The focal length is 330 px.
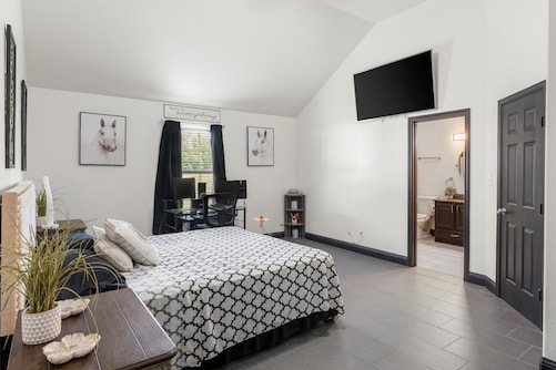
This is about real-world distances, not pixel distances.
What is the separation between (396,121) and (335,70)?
1.65 m

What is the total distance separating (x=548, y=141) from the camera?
204 cm

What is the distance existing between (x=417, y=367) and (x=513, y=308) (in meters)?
1.61

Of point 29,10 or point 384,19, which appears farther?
point 384,19

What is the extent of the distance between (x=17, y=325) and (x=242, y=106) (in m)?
4.98

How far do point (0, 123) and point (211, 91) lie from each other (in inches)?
150

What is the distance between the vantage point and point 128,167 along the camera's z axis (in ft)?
16.4

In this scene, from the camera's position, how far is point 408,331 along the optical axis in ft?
9.16

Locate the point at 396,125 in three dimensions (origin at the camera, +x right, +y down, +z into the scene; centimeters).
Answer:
(173, -87, 470)

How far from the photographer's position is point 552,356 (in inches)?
81.1

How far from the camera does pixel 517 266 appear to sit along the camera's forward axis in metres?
3.12

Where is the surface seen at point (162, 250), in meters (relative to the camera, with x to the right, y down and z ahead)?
(-1.05, 0.60, 3.10)

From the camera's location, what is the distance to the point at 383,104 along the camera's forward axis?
187 inches

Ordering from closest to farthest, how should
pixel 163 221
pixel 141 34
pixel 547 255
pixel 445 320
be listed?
pixel 547 255, pixel 445 320, pixel 141 34, pixel 163 221

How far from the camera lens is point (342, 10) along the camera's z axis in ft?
15.0

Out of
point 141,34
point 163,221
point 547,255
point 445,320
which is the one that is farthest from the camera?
point 163,221

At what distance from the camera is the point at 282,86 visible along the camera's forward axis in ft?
18.9

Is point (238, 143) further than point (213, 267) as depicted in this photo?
Yes

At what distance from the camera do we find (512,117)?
3207mm

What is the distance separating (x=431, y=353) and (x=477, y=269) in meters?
1.90

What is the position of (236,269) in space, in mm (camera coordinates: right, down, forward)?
(-303, 633, 2518)

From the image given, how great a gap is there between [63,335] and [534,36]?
13.3ft
